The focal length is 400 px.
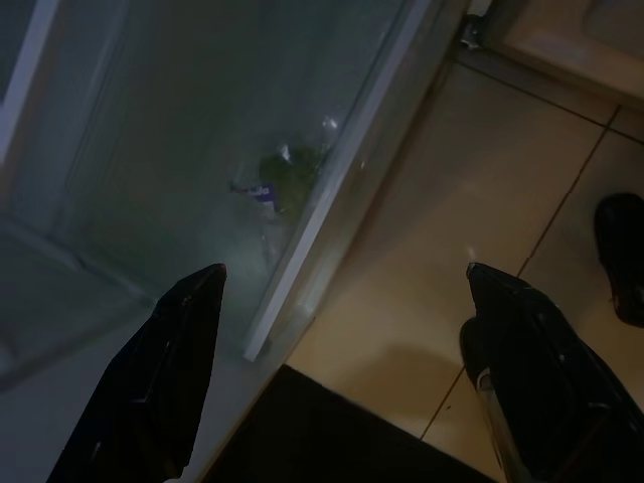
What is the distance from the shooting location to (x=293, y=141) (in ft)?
1.82

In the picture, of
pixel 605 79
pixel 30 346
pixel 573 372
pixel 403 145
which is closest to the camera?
pixel 573 372

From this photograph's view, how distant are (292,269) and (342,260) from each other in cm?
26.0

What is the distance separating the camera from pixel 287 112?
551 mm

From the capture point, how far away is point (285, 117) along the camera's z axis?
0.55 meters

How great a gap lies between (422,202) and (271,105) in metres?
0.27

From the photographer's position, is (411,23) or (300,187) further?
(300,187)

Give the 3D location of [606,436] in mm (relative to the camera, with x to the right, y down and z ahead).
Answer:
(46, 31, 64)

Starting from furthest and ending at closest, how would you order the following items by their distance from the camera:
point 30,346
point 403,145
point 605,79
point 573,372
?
point 403,145, point 605,79, point 30,346, point 573,372

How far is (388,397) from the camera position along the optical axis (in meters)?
0.68

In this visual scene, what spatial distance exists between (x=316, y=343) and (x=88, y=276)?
14.36 inches

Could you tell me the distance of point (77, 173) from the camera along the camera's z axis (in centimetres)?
50.8

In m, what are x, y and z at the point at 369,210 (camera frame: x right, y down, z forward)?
(0.076, -0.049, 0.635)

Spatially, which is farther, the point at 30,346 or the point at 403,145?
the point at 403,145

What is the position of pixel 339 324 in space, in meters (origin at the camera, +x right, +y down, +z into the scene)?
(0.030, 0.137, 0.669)

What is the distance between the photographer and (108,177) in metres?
0.54

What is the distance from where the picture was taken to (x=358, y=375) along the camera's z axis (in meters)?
0.68

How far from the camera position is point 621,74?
1.572 feet

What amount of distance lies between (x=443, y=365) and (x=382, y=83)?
1.594ft

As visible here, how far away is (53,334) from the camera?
1.126 ft

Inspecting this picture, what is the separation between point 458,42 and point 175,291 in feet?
2.01

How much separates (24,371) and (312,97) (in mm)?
435

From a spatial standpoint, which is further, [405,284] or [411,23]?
[405,284]
